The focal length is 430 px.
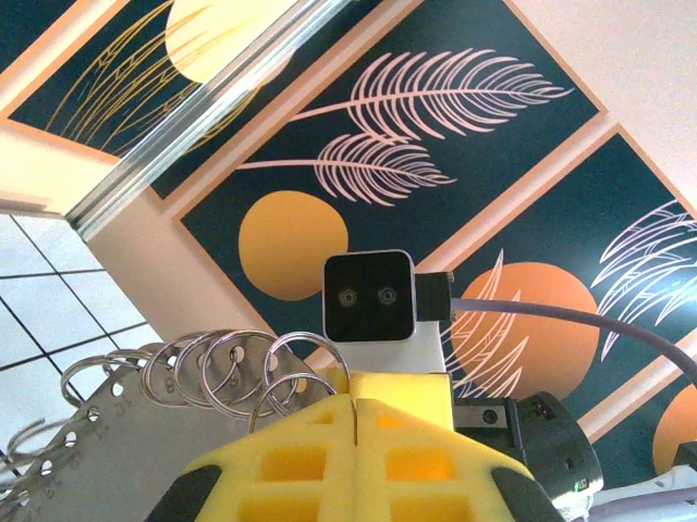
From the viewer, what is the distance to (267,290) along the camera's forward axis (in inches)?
27.65

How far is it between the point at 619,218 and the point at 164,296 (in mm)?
733

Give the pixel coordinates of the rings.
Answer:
[234,371]

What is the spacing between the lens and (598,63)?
0.648m

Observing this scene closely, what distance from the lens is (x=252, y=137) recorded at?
27.31 inches

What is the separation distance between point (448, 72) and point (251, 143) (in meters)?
0.330

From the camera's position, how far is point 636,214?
2.146 feet

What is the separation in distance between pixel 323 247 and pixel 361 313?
49.7cm

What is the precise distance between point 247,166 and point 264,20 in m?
0.217

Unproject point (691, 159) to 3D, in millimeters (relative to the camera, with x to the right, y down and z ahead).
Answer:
(521, -157, 644)

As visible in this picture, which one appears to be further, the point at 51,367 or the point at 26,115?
the point at 26,115

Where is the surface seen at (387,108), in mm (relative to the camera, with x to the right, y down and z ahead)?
(64, -244, 676)

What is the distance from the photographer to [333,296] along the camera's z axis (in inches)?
8.02

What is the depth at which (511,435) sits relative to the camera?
0.174 metres

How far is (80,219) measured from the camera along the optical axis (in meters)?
0.689

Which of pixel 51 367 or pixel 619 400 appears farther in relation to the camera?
pixel 619 400

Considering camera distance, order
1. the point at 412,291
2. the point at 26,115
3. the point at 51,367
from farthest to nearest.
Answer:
the point at 26,115, the point at 51,367, the point at 412,291

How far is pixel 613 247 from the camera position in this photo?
65.9cm

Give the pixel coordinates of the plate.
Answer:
[121,462]
